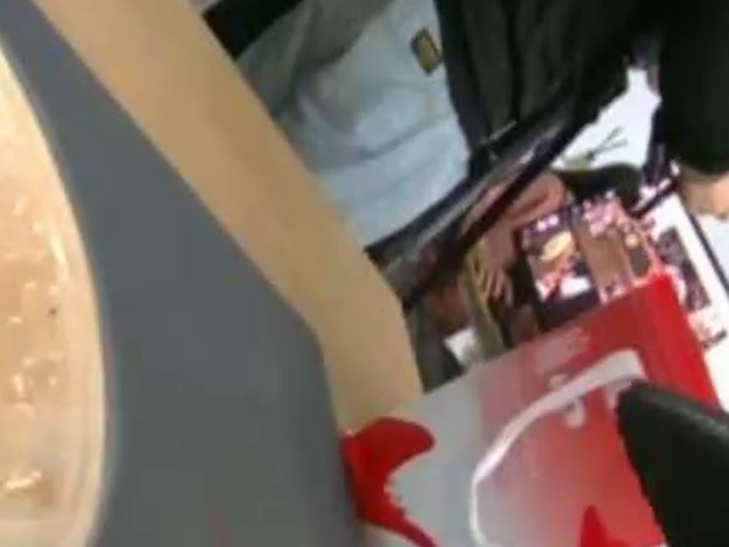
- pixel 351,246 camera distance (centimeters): 108.0
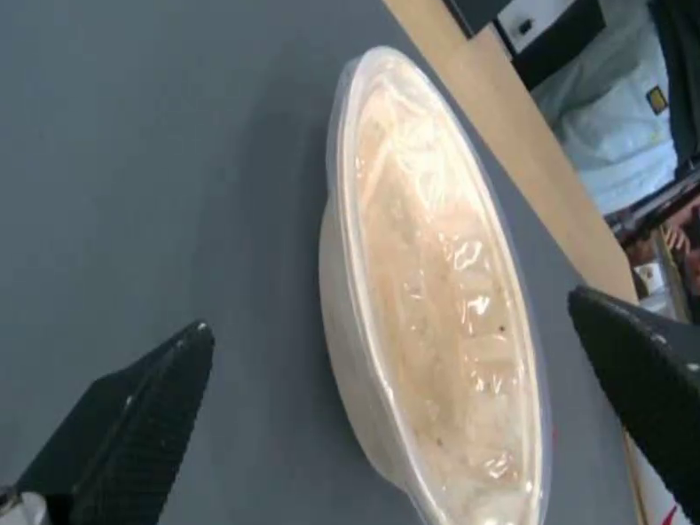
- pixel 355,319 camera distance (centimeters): 17.6
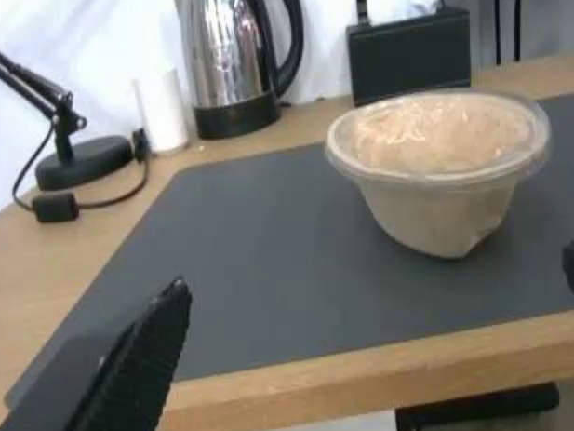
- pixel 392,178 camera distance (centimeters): 29.0
